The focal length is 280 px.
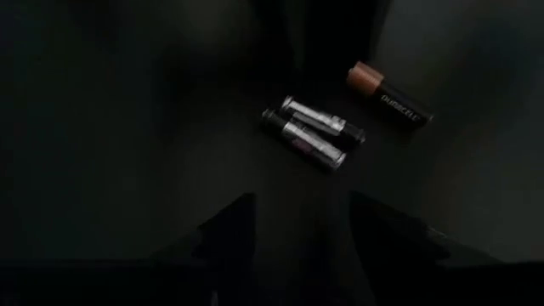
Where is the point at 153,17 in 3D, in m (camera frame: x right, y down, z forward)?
(-0.069, -0.078, 0.155)

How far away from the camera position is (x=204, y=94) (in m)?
0.140

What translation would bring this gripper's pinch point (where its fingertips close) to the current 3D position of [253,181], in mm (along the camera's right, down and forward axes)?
(-20, -6, 17)

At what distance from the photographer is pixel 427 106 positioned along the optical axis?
0.160 meters

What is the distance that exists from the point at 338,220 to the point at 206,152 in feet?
0.223

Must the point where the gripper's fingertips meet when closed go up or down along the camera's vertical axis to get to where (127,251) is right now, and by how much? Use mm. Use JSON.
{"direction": "down", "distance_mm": 19}

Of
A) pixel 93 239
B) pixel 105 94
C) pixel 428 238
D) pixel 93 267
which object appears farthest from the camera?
pixel 105 94

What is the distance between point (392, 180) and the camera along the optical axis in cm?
13.7

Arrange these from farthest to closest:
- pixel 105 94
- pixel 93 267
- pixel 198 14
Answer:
pixel 198 14 > pixel 105 94 > pixel 93 267

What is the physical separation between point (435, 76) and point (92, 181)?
19.4cm

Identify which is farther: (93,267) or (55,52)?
(55,52)

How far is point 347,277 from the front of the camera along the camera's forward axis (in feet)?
0.379

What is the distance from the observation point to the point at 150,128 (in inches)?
5.06

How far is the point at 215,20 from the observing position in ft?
0.529

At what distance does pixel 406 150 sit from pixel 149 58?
14.4 cm

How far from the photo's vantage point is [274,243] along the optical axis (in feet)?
0.382

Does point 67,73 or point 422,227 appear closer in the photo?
point 422,227

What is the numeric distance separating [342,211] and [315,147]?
32 mm

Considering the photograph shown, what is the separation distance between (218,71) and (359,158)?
0.283 ft

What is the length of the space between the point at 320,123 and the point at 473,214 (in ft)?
0.291

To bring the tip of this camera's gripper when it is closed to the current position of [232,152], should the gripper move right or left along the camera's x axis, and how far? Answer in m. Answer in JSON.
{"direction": "left", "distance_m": 0.031}

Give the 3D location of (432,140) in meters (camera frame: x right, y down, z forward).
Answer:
(0.086, -0.008, 0.151)

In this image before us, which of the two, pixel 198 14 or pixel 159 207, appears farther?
pixel 198 14

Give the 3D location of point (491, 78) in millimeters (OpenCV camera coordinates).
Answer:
(141, -49, 178)

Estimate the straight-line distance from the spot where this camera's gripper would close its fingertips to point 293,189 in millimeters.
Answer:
19

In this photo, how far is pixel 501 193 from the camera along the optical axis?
14.4 cm

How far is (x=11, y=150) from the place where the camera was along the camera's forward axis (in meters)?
0.115
